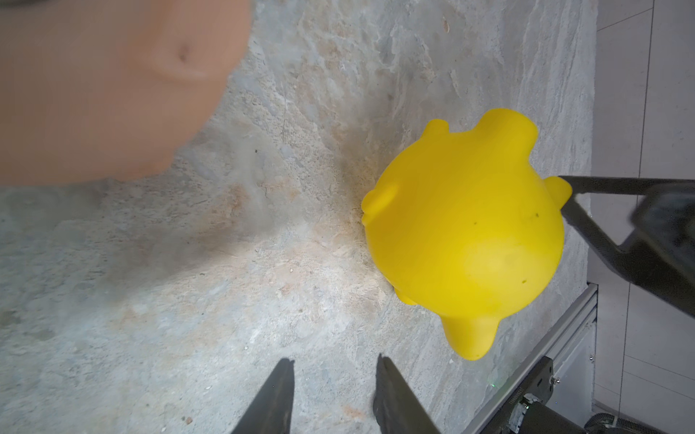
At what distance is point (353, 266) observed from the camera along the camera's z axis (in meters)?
0.182

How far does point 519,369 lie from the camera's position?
349 mm

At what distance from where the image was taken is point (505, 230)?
0.113 meters

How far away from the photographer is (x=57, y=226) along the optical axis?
0.336ft

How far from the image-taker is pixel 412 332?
0.223m

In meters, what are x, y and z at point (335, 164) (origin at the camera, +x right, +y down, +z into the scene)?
(-0.001, -0.040, 0.164)

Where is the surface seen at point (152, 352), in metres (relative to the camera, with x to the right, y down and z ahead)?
(-0.095, 0.060, 0.125)

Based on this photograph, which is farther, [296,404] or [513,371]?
[513,371]

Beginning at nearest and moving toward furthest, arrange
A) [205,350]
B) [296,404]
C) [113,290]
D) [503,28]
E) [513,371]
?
[113,290] → [205,350] → [296,404] → [503,28] → [513,371]

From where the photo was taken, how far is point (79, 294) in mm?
109

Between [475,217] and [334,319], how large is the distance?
0.115 meters

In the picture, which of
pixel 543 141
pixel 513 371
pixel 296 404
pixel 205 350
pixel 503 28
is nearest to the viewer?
pixel 205 350

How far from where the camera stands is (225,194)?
5.25 inches

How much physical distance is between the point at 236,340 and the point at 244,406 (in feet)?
0.142

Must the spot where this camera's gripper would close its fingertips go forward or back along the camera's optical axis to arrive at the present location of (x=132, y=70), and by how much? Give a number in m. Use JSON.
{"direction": "back", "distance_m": 0.043}

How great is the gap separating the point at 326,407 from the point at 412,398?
0.474 ft

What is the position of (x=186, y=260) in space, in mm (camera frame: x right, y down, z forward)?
(-79, 16, 128)

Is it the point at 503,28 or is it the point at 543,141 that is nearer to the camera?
the point at 503,28

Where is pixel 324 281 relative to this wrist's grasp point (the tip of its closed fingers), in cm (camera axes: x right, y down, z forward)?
(-0.9, -1.5, 7.6)

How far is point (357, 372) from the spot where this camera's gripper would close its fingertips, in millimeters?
119

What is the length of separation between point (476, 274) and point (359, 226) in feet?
0.278

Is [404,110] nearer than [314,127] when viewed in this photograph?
No

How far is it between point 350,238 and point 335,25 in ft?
0.427

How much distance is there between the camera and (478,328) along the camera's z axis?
0.438 feet

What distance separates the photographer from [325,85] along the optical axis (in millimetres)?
154

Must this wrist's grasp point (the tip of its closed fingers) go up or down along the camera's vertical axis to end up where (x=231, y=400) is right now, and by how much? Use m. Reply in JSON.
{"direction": "down", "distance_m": 0.048}

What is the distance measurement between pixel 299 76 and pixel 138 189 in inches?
4.06
